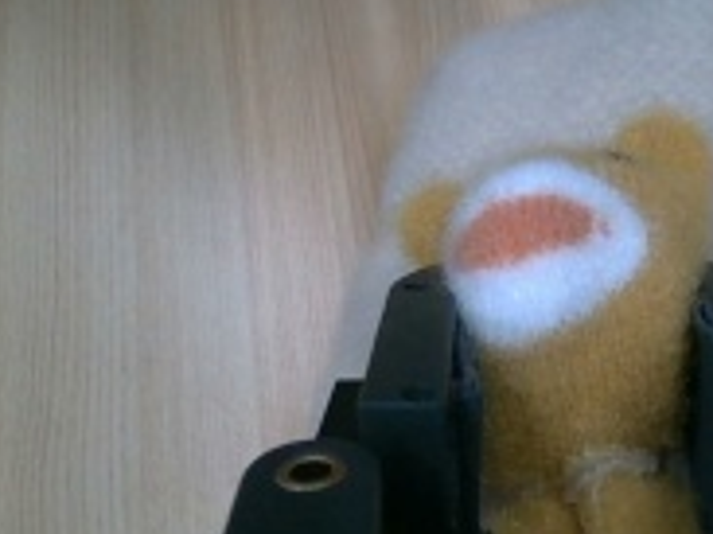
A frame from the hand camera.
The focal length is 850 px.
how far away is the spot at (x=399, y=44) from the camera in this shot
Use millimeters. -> 221
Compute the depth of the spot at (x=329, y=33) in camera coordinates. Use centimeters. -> 22.8
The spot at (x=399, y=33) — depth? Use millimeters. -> 222
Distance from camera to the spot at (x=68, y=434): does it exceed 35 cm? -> nope
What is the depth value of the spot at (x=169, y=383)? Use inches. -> 7.9
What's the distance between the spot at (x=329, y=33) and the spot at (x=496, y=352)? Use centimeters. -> 15.7
